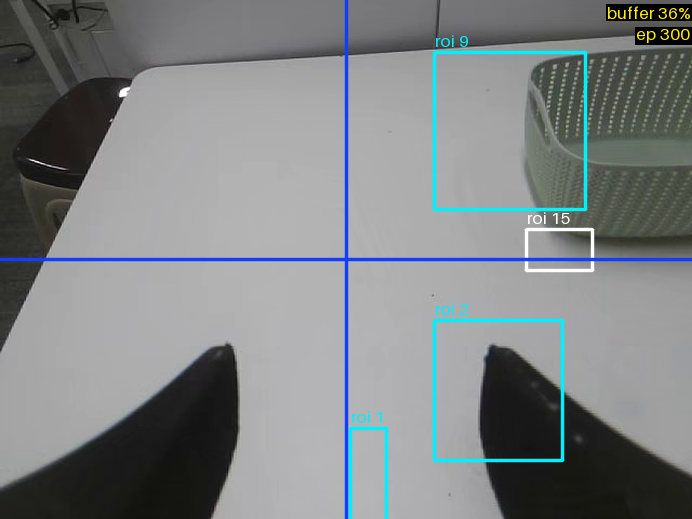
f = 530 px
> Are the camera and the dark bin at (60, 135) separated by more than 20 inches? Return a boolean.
True
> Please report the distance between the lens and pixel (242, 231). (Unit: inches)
18.7 inches
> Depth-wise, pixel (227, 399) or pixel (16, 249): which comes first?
Pixel (227, 399)
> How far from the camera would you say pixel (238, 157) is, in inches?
21.5 inches
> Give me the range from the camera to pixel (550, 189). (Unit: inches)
17.0 inches
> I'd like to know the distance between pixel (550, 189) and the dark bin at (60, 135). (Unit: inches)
24.2 inches
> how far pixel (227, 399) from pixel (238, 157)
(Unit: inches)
18.2 inches
